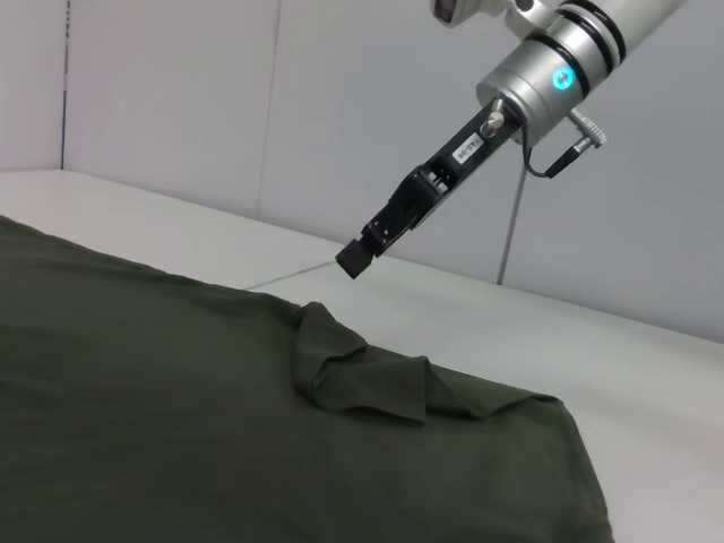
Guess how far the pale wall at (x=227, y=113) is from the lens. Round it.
around 39 inches
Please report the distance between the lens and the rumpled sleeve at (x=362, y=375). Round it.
around 19 inches
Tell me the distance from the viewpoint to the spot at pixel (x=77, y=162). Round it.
around 44 inches
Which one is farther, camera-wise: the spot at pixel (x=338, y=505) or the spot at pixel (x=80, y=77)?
the spot at pixel (x=80, y=77)
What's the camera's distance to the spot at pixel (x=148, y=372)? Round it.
around 18 inches
